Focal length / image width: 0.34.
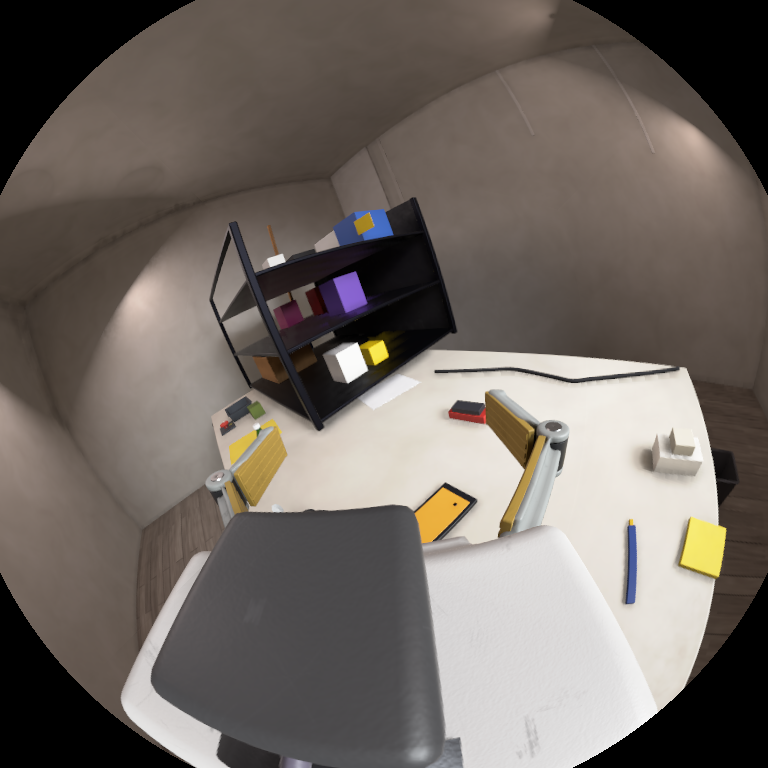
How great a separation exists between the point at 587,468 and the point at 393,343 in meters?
1.39

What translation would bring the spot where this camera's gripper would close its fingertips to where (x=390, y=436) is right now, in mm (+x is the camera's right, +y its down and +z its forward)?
(24, 147, 681)

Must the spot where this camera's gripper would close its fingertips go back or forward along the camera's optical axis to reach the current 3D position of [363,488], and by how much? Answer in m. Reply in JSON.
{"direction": "forward", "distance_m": 0.499}

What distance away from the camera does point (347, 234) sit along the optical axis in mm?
1223

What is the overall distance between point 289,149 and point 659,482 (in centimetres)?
342.8

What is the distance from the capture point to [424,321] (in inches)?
68.43

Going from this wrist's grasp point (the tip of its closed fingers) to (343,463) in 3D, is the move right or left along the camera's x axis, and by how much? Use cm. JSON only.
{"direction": "left", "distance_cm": 12.8}

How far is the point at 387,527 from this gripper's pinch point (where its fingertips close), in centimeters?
14.1

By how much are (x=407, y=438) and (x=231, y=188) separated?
328.1 cm

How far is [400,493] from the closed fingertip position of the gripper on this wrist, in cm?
51.0

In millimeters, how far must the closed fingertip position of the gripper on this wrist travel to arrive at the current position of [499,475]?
508

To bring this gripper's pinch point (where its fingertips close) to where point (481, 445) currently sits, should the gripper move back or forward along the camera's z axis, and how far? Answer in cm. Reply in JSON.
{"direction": "forward", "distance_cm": 49.4}

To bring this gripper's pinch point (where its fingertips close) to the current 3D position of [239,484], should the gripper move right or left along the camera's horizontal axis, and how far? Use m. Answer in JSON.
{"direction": "left", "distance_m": 0.076}

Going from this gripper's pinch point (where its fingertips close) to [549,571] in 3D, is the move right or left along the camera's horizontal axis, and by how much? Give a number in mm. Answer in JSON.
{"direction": "right", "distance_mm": 33}

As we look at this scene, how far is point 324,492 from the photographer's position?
0.70m

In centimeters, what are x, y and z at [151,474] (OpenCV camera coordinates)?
(-260.0, 101.2, 192.3)

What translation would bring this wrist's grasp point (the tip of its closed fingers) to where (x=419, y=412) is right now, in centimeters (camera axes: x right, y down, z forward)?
(13.1, 7.5, 75.4)

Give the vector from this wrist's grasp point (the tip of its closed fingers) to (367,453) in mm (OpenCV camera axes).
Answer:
(-51, 195, 638)

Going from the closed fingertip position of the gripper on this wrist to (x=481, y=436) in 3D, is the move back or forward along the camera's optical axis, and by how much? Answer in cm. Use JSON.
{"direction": "forward", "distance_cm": 52.5}

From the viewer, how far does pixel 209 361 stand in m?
2.35
